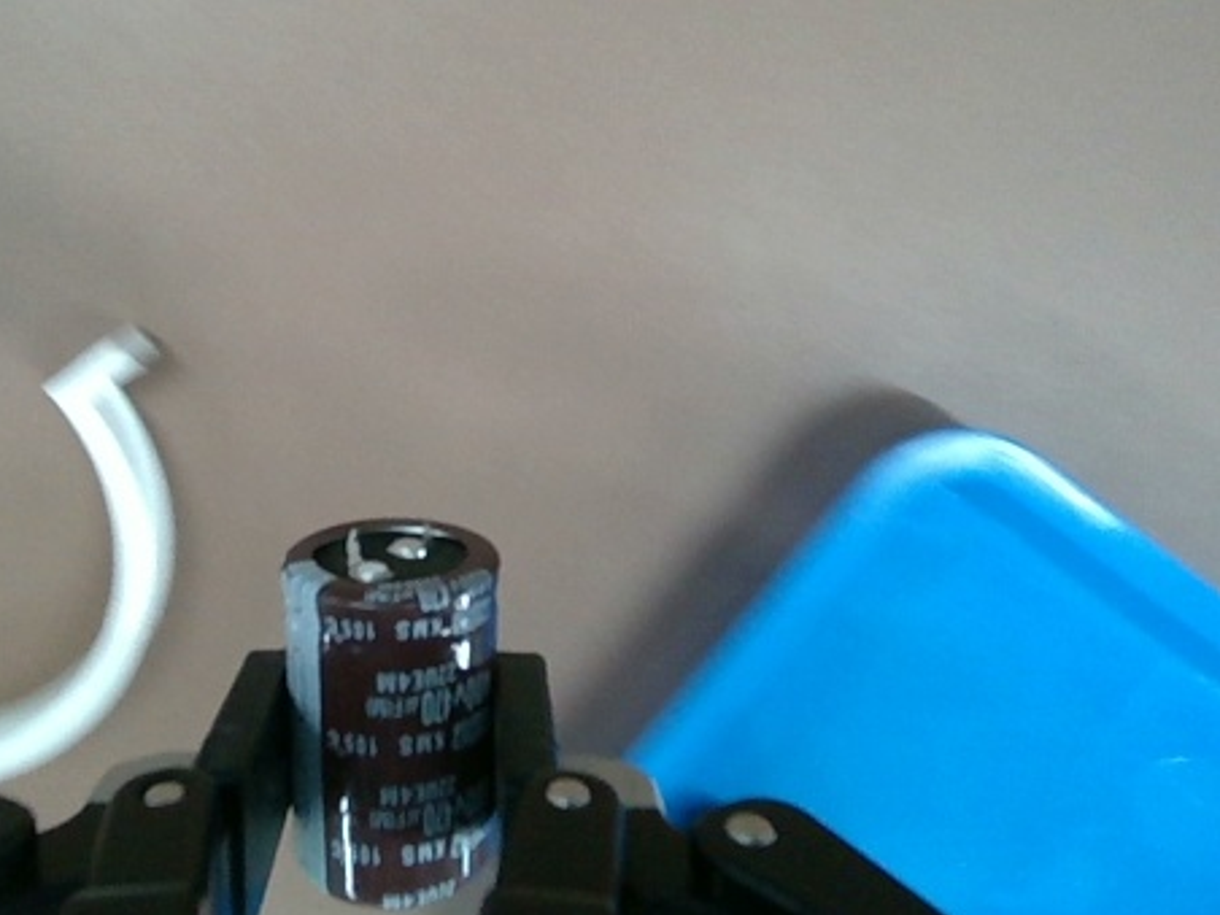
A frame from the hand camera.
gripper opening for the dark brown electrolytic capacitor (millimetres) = 27
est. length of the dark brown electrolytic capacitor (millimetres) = 52
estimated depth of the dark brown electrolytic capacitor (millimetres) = 135
